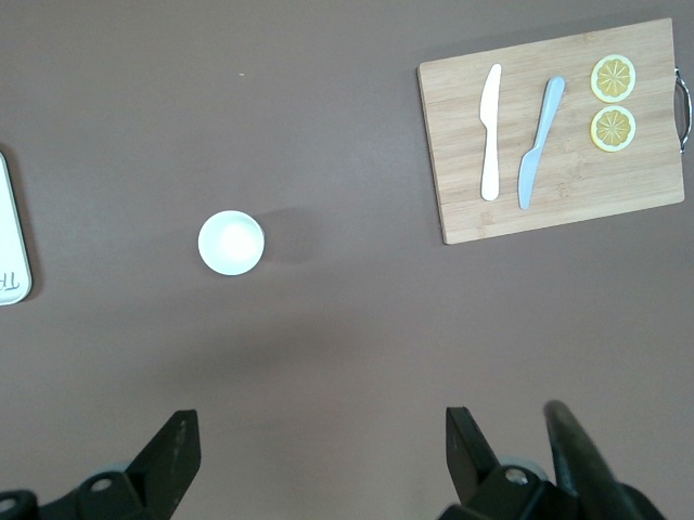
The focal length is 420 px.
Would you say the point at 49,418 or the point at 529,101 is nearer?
the point at 529,101

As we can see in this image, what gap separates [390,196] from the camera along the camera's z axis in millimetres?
567

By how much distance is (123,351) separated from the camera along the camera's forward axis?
587 mm

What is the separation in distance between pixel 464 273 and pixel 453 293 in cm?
3.1

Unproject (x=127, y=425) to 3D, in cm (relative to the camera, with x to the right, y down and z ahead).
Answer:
(-32.0, 23.6, 59.9)

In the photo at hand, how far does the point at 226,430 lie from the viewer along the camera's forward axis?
1.979 feet

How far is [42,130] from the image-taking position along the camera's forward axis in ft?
1.801

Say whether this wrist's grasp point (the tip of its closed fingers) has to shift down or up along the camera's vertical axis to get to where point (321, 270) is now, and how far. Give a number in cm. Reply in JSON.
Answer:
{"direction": "up", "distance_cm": 4.8}

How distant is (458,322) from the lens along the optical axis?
590 millimetres

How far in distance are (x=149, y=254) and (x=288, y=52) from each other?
32.8 centimetres

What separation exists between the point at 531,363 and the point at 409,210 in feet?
0.927

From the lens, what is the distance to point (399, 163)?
561 millimetres

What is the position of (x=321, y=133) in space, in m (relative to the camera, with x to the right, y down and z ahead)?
(-0.037, -0.170, 0.555)

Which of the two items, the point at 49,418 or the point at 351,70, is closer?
the point at 351,70

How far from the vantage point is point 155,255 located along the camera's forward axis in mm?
572

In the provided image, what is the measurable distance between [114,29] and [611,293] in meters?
0.756

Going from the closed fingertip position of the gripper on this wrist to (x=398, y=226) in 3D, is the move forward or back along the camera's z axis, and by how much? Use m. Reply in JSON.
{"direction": "forward", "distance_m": 0.408}

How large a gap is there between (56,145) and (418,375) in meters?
0.582

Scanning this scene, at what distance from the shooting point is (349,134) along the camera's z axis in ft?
1.824

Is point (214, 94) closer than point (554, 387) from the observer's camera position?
Yes

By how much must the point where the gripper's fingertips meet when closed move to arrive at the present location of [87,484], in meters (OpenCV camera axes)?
(-0.054, -0.005, -0.061)

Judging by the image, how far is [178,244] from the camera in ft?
1.874

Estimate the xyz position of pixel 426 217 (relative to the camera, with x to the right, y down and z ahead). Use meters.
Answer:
(0.105, -0.061, 0.571)

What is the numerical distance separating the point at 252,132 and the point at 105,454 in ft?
1.662

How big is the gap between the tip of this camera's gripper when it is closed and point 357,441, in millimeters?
490
